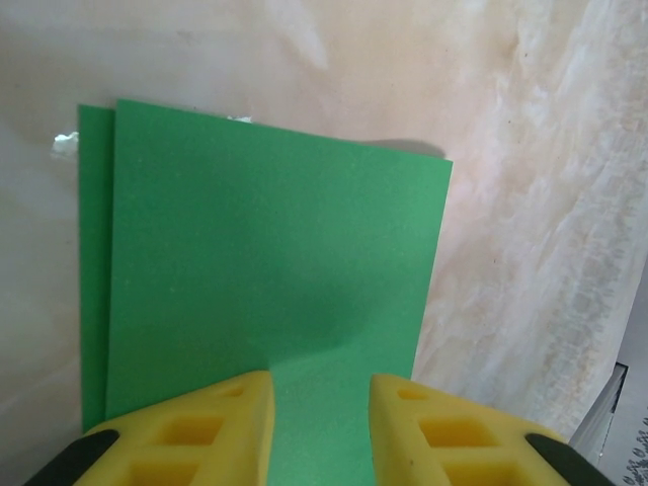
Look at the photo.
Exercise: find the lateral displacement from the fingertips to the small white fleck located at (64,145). Left by 36 mm.
